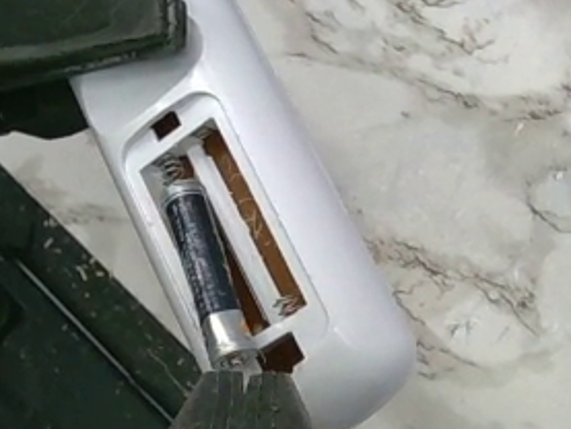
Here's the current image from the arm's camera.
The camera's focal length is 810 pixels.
camera range to point x=64, y=221:
42.8 cm
point x=260, y=312 distance from viewpoint:
16.9 cm
point x=266, y=106 z distance from camera:
17.5 cm
